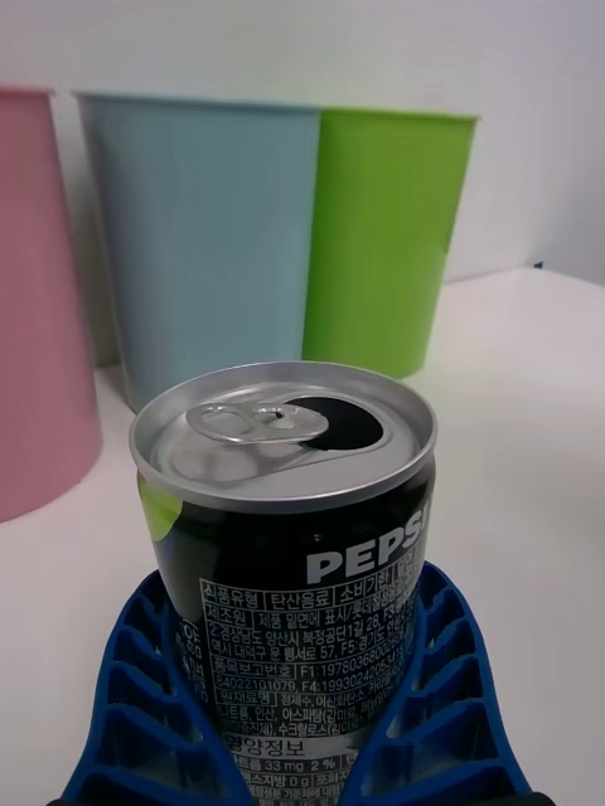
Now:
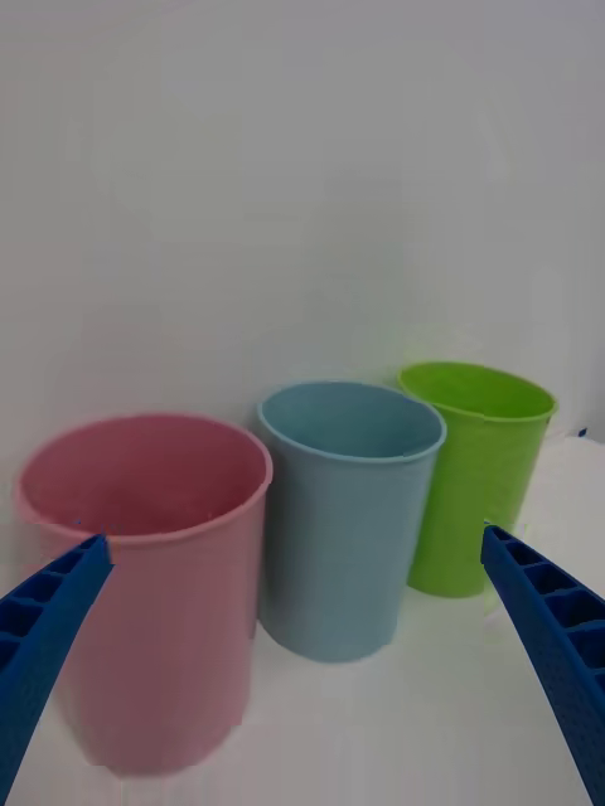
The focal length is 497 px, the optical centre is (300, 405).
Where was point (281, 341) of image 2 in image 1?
[120, 25]
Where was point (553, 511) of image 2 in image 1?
[497, 319]
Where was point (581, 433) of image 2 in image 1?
[537, 266]
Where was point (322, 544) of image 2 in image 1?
[164, 255]
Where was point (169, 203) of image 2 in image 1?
out of view
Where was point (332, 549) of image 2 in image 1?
[177, 261]
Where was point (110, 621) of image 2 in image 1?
out of view
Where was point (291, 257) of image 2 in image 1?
out of view
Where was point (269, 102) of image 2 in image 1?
out of view
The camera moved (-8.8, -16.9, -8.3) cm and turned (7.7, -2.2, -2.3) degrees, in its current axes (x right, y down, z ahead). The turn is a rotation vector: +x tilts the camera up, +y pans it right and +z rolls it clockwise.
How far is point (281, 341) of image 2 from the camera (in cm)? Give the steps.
Match in image 1: (120, 25)
Lens distortion: small
Corrected for the turn = (120, 25) rotated by (-7.7, 2.2, 2.3) degrees = (168, 119)
Shift in y = 119 − 341 = -222 px
Pixels from centre = 119 − 405 = -286 px
Depth = (focal length × move down − pixels from centre × move ahead) / shift = (497 × (-16.9) − (-286) × (-8.3)) / (-222) = (-8399.3 − 2373.8) / (-222) = -10773.1 / (-222) = 48.5 cm
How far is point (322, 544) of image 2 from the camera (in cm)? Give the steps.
Match in image 1: (164, 255)
Lens distortion: small
Corrected for the turn = (164, 255) rotated by (-7.7, 2.2, 2.3) degrees = (193, 322)
Shift in y = 322 − 544 = -222 px
Pixels from centre = 322 − 405 = -83 px
Depth = (focal length × move down − pixels from centre × move ahead) / shift = (497 × (-16.9) − (-83) × (-8.3)) / (-222) = (-8399.3 − 688.9) / (-222) = -9088.2 / (-222) = 40.9 cm
